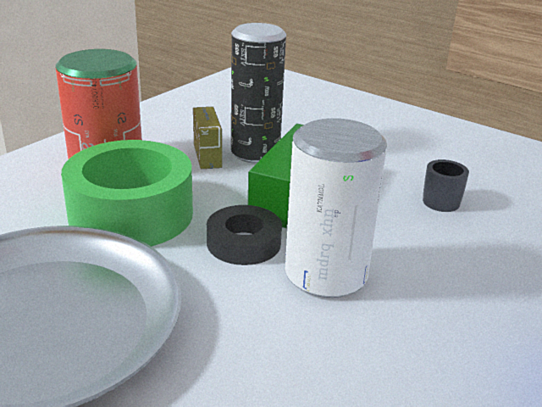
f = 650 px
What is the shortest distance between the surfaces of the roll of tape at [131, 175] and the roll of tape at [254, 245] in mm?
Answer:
23mm
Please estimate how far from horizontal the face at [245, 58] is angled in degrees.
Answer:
90 degrees
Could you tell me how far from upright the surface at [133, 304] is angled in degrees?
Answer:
90 degrees
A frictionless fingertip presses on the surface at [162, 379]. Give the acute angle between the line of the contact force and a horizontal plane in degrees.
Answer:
90 degrees
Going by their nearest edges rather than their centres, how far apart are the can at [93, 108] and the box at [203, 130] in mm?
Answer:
55mm
